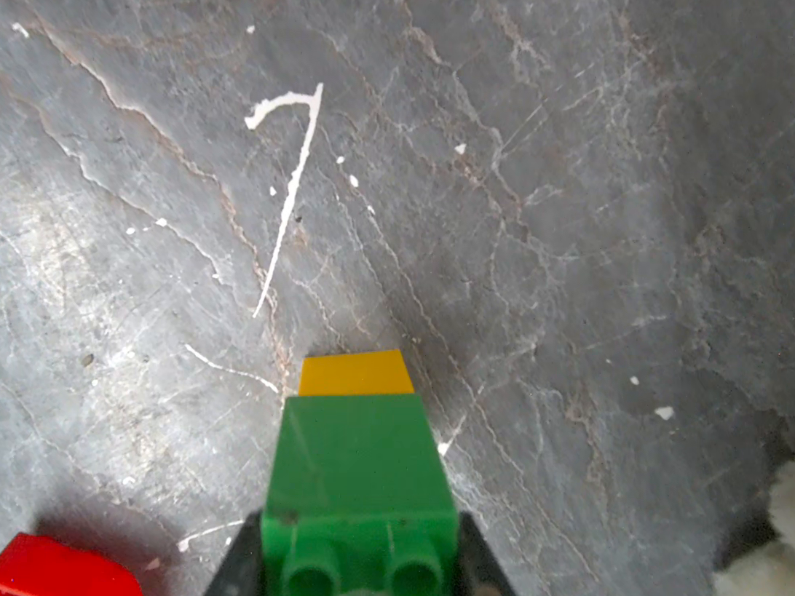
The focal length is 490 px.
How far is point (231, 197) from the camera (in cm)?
14.6
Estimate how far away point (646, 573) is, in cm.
17.8
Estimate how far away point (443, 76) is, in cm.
14.4
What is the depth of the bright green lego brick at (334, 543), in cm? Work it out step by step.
True size ≈ 3.1 cm
Edges: (263, 543), (456, 543)
Size in the image = 456 − 263 = 193 px
Distance from the camera = focal length × true size ÷ size in the image = 490 × 3.1 ÷ 193 = 7.9 cm
